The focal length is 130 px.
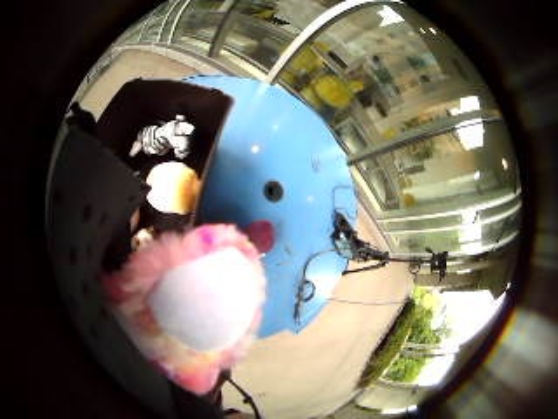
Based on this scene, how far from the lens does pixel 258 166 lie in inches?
16.72

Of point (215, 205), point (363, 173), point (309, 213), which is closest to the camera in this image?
point (215, 205)

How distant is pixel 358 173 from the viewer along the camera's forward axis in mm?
1642

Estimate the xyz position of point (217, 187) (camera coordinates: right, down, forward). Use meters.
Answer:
(-0.186, -0.040, 0.345)

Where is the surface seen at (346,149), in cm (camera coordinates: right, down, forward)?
(79.0, -66.3, 149.0)

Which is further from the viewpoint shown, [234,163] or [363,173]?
[363,173]

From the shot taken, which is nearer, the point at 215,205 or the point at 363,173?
the point at 215,205

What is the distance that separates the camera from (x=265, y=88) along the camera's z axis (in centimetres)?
49.4

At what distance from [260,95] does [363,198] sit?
6.078 ft

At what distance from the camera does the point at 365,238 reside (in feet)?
6.933

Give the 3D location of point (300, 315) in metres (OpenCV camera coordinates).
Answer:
(0.071, 0.457, 0.422)

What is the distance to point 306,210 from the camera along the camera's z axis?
19.88 inches

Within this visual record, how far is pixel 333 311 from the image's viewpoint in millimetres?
1470

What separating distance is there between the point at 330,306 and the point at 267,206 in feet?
6.400

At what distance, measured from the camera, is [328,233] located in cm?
56.0

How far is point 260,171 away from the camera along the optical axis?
42.5 centimetres

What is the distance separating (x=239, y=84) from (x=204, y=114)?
13.90 inches

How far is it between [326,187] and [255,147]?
0.365 m

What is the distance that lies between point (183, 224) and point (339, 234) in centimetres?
56.1

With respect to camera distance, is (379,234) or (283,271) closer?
(283,271)

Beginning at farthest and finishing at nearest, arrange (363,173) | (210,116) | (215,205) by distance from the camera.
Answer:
1. (363,173)
2. (215,205)
3. (210,116)

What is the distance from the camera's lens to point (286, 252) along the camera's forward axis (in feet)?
1.421

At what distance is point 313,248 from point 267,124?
52.1 cm
